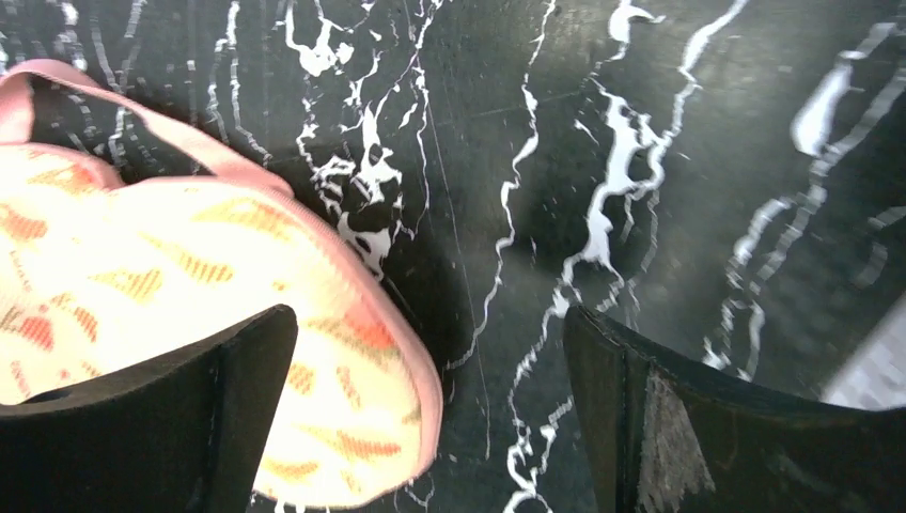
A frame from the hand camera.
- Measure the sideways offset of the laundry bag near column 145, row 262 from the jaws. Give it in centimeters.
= 12.2 left
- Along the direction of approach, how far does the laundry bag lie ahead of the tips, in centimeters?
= 4.4
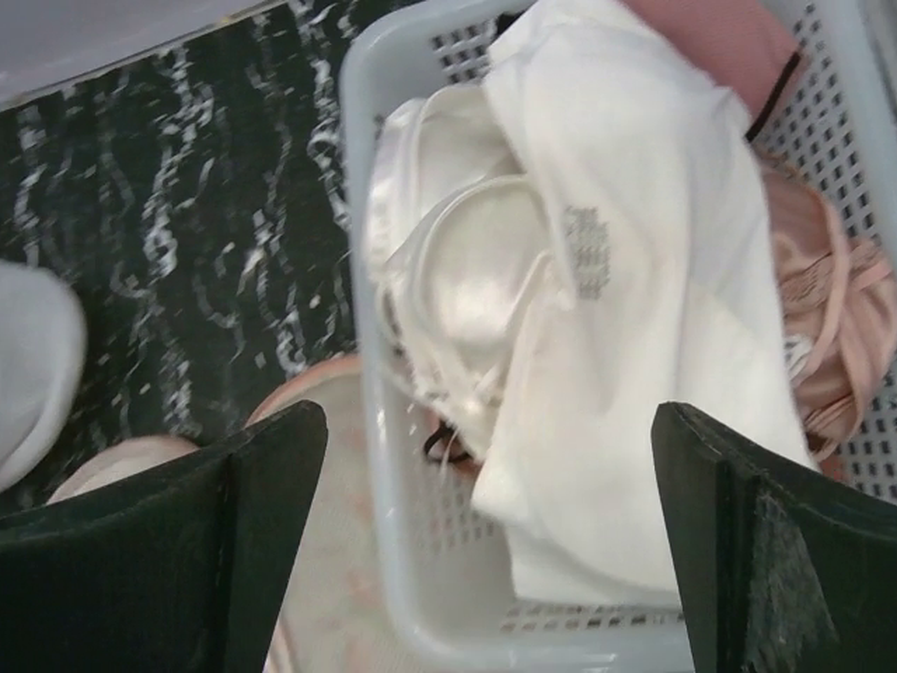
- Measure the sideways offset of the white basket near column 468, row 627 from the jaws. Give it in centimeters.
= 1.7 left
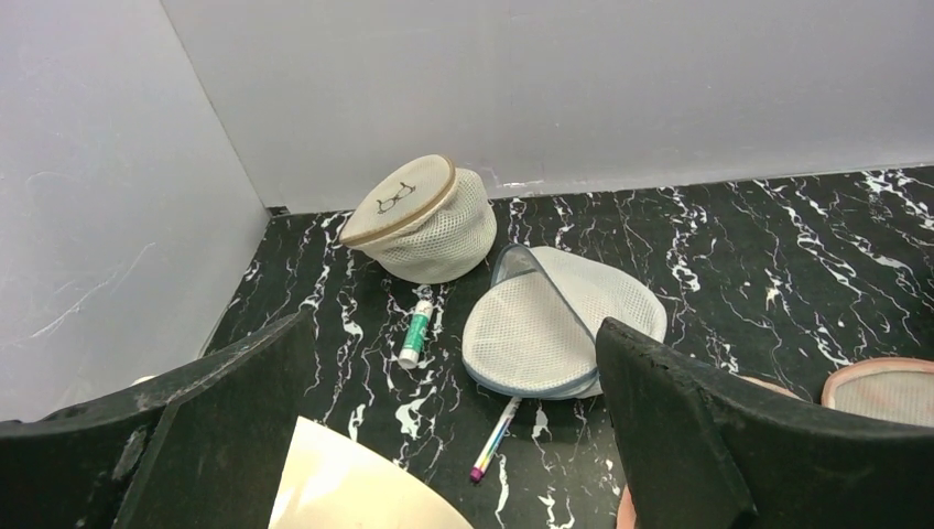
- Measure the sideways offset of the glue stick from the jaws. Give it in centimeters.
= 3.9 left
